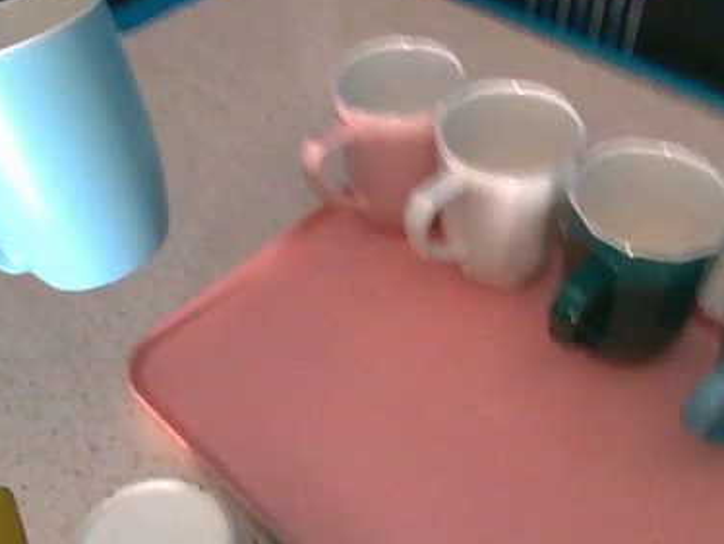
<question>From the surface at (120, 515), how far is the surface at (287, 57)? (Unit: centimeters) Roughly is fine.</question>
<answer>About 49 centimeters, straight-line.</answer>
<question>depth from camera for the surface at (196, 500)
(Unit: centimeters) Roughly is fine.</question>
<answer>31 centimeters.</answer>
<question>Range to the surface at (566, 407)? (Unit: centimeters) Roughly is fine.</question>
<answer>43 centimeters from the camera.</answer>
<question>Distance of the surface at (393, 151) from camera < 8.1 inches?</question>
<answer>no</answer>
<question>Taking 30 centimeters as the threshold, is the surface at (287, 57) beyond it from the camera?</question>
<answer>yes</answer>
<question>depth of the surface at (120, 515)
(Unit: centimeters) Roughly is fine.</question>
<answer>Approximately 30 centimeters.</answer>
